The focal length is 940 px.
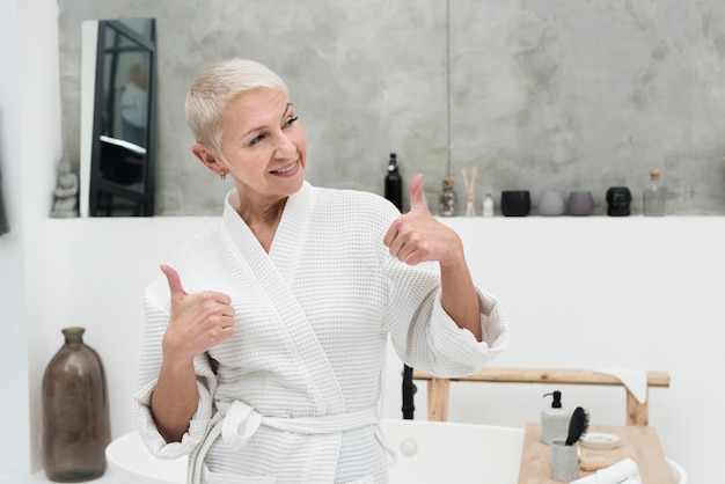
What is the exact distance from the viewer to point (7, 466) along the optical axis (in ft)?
13.6

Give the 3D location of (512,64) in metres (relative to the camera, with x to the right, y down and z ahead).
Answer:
(0.62, -0.73, 3.87)

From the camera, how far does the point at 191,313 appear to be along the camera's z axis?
1502 mm

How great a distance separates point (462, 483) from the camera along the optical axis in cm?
329

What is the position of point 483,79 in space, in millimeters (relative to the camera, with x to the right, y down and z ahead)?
(504, -677, 3900)

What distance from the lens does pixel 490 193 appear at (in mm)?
3900

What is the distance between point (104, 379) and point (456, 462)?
66.4 inches

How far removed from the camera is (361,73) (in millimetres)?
4031

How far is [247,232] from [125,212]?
2.72m

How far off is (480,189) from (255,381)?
8.10 ft

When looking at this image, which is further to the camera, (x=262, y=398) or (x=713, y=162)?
(x=713, y=162)

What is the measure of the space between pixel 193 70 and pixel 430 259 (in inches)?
121

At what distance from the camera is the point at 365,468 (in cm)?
161

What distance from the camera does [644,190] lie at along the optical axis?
3.76m

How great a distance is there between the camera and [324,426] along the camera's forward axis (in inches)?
62.0

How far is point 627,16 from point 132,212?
230cm

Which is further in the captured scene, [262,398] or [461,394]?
[461,394]

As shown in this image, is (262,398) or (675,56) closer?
(262,398)

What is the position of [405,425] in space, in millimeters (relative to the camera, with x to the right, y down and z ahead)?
(154, 651, 3324)

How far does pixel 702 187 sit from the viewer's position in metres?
3.76

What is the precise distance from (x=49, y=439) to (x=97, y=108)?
149 cm
